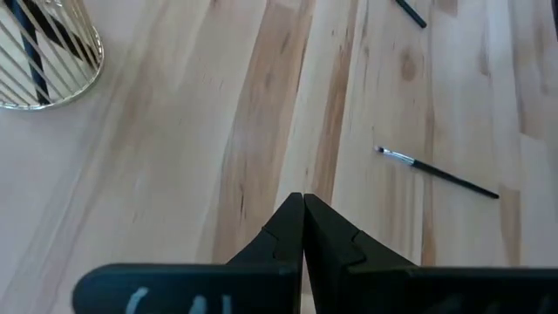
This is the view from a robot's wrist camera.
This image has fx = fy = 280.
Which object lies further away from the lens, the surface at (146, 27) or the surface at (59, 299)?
surface at (146, 27)

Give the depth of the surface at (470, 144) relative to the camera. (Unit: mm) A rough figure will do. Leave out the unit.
285

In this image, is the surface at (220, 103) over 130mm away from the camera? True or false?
True

